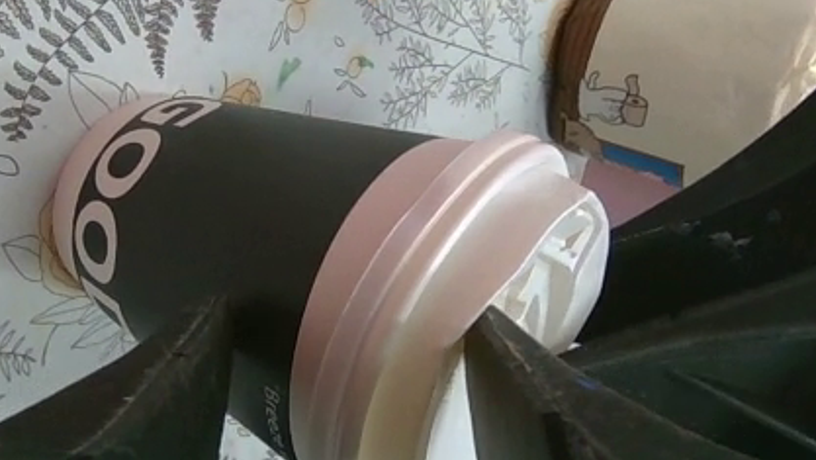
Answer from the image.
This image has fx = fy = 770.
Q1. gap between jaw tips and the cup at (357, 245) (m)?
A1. 0.024 meters

